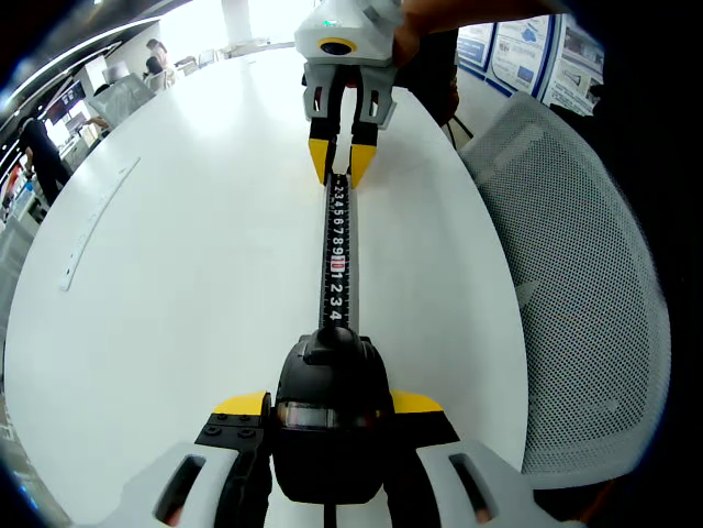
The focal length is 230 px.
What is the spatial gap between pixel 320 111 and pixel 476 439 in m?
0.315

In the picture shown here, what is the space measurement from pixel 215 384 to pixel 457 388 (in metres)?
0.183

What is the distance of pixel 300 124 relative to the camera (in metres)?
0.306

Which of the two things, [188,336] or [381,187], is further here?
[381,187]

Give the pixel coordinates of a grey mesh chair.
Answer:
(583, 275)

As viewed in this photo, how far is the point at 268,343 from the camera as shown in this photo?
0.162m

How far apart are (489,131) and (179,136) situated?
0.560 m

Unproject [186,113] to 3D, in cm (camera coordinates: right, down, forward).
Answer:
(-40.7, -44.1, 40.3)

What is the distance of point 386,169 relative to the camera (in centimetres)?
25.0

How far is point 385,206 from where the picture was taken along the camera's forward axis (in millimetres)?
222

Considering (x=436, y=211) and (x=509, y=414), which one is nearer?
(x=509, y=414)

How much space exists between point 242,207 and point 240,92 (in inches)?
19.54

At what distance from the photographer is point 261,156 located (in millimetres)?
265

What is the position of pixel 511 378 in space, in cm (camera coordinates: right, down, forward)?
(14.9, 8.6, 14.5)

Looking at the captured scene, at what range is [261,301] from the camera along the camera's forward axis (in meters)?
0.177

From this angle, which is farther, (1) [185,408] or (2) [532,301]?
(2) [532,301]

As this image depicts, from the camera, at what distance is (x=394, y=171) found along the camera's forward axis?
250 mm

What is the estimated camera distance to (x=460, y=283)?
185mm
